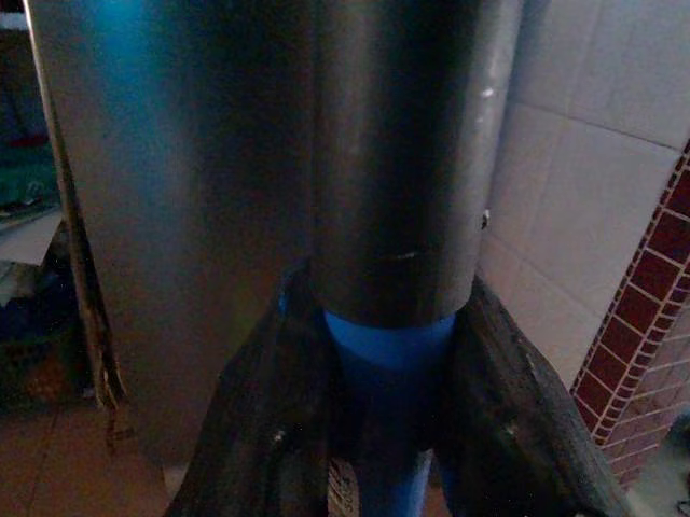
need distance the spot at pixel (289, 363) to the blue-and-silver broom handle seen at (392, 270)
0.019 m
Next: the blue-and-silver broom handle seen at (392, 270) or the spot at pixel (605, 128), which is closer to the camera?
the blue-and-silver broom handle seen at (392, 270)
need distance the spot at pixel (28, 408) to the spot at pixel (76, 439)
0.146 m
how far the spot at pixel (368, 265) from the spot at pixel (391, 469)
0.043 m
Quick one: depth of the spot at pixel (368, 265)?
0.058 m
